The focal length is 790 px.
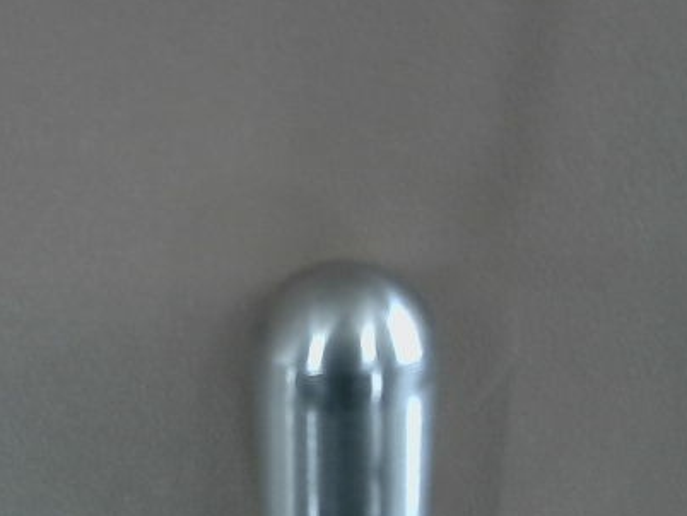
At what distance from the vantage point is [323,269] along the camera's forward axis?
0.370 ft

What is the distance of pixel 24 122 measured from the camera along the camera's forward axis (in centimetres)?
10.0

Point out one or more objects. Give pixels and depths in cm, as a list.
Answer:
- metal rod (340, 480): 11.5 cm

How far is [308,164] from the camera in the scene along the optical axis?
0.11 m

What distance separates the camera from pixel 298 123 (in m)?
0.10

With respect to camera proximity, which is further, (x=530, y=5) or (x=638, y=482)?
(x=638, y=482)

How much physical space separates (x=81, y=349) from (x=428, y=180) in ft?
0.18

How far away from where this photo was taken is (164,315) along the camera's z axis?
114 mm

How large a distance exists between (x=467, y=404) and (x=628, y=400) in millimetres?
25

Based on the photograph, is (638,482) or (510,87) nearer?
(510,87)

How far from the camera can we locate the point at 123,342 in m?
0.12

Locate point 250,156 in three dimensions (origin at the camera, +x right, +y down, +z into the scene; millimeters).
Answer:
(-12, -13, 104)

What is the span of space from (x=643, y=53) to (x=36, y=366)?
0.307ft

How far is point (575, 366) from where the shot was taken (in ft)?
0.40

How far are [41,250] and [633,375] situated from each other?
89mm

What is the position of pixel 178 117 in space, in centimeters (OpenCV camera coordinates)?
(-2.1, -1.8, 10.1)

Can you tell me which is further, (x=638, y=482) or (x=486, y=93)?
(x=638, y=482)

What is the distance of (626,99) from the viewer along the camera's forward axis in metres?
0.11
